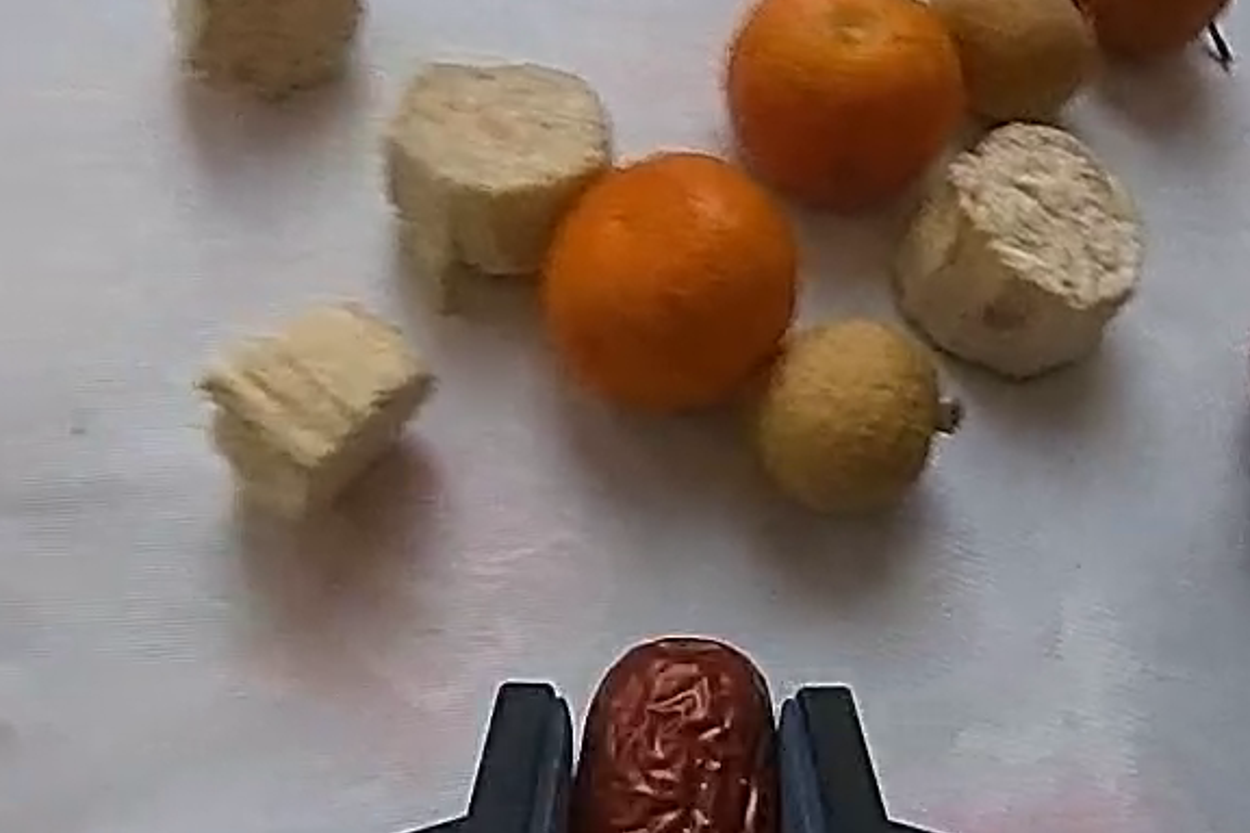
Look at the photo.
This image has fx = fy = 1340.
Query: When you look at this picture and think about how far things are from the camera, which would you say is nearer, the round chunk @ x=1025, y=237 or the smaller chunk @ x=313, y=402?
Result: smaller chunk
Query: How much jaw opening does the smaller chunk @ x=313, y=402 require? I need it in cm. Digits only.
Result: 2.4
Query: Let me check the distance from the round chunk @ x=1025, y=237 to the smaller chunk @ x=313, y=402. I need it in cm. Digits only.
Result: 9.2
